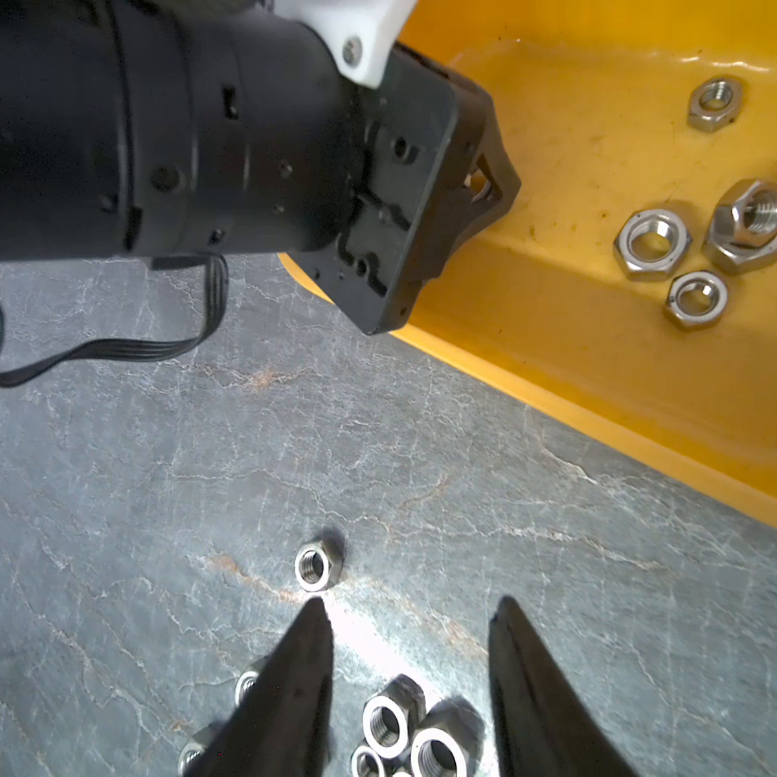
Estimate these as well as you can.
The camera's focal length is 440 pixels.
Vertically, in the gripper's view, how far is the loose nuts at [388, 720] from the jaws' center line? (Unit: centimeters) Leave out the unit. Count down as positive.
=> 12.2
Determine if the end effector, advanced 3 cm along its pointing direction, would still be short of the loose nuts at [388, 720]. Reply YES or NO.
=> YES
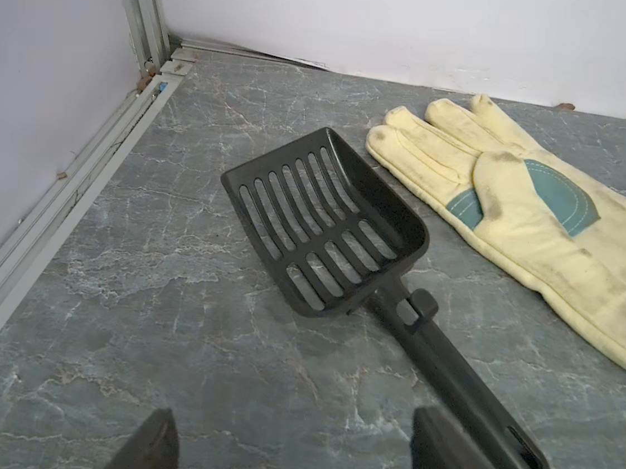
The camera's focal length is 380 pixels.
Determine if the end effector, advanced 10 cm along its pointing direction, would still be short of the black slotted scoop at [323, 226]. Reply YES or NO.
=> YES
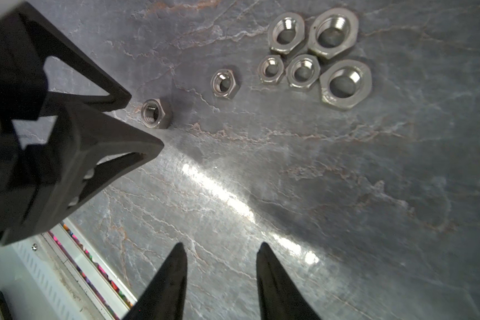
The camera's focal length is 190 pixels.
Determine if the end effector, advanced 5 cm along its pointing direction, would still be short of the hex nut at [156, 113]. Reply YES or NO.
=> YES
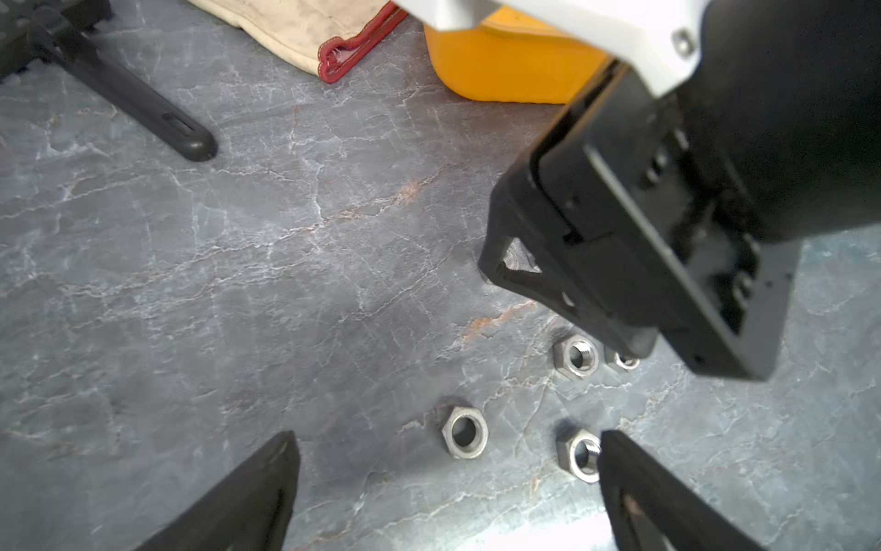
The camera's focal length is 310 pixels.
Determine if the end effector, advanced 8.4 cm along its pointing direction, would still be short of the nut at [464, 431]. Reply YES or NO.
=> NO
